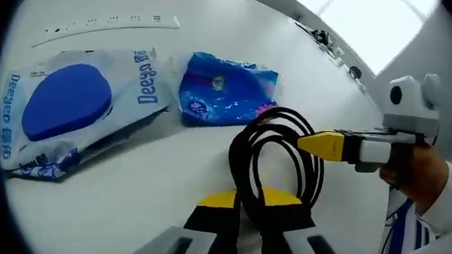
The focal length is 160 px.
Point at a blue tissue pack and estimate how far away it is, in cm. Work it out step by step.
Position in the image: (223, 92)
Edge pixels: (228, 60), (228, 125)
Size in the image = 125 − 60 = 65 px
Physical size ≈ 7.4 cm
Distance = focal length × physical size ÷ size in the image = 160 × 7.4 ÷ 65 = 18.2 cm
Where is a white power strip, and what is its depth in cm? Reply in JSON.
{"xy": [145, 21], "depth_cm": 19.9}
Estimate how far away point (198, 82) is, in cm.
16.3
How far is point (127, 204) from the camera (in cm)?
7.9
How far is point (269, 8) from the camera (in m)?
0.91
